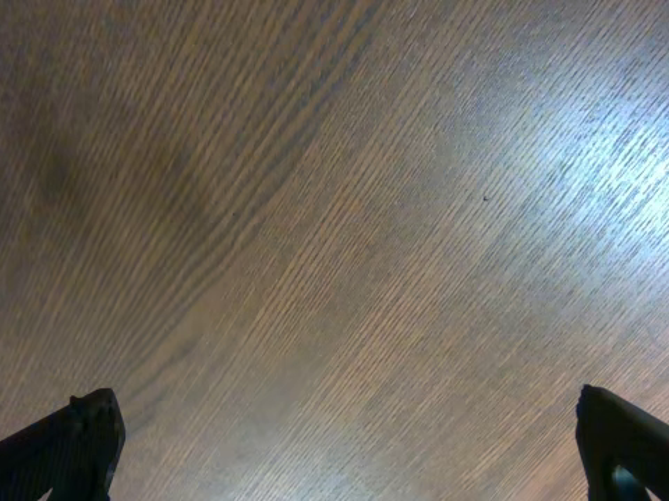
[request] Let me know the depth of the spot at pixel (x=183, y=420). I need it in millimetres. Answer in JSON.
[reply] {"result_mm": 250}
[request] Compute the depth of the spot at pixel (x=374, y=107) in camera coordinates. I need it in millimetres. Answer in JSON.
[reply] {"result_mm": 195}
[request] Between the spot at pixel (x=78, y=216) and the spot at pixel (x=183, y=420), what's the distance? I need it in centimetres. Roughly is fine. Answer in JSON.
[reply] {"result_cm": 12}
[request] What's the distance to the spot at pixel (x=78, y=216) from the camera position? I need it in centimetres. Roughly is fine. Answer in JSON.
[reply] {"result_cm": 21}
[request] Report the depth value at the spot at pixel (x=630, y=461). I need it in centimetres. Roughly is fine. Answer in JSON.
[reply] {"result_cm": 7}
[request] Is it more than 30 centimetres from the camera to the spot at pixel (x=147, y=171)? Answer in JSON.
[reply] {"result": false}
